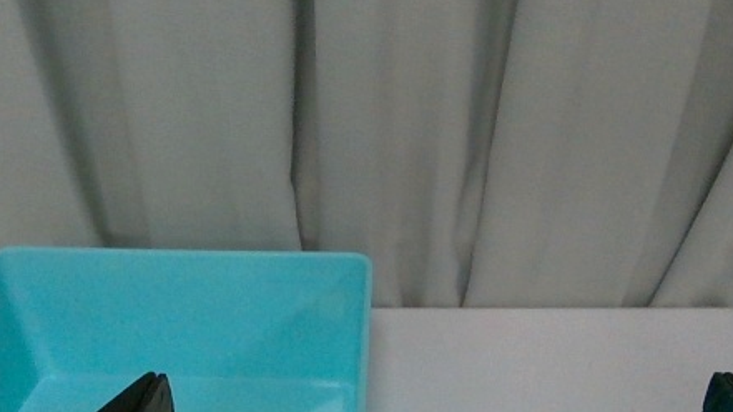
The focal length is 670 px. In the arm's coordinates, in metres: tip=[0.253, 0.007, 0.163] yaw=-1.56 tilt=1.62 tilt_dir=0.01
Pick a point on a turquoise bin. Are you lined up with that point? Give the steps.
Turquoise bin: at (256, 336)
Where the gripper would land, going straight down: below the picture
Offset right in the picture ≈ -0.078 m
Offset up in the picture ≈ 0.282 m
Picture right, in the arm's axes = (cos(yaw), sin(yaw)) = (cos(-1.56), sin(-1.56)) = (0.011, -1.000)
Picture up, in the arm's axes = (-sin(yaw), cos(yaw)) = (1.000, 0.011)
Move = offset right × picture right + offset up × picture up = -0.078 × (0.011, -1.000) + 0.282 × (1.000, 0.011) = (0.281, 0.081) m
New position = tip + move = (0.253, 0.007) + (0.281, 0.081) = (0.534, 0.088) m
Length of the move = √(0.281² + 0.081²) = 0.292 m
Lined up (within 0.02 m)? 0.292 ≥ 0.02, so no
